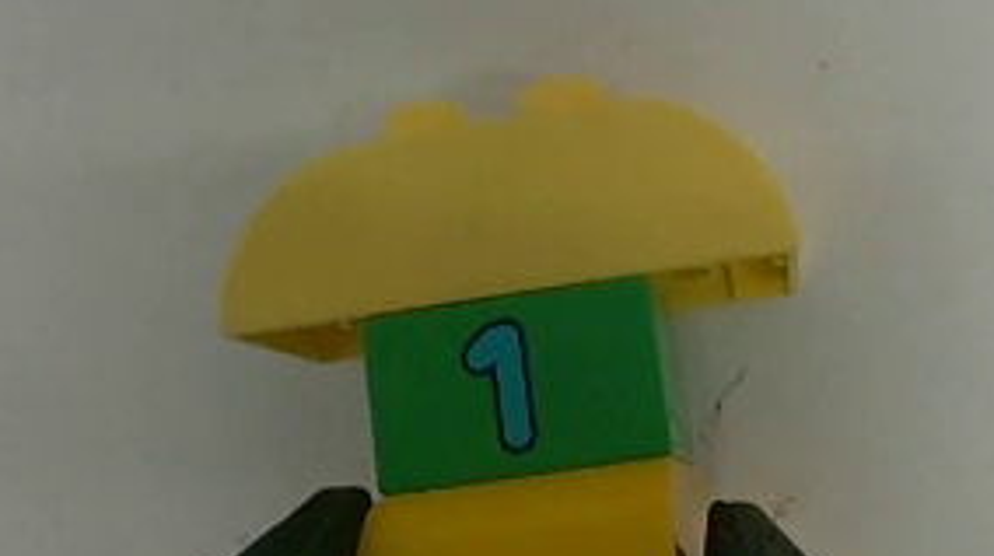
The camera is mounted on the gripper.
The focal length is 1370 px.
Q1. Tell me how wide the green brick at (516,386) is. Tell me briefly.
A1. Approximately 18mm.

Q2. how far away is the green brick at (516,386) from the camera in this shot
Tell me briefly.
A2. Close to 143mm.

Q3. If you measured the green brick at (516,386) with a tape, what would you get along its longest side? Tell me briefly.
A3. Roughly 32mm.

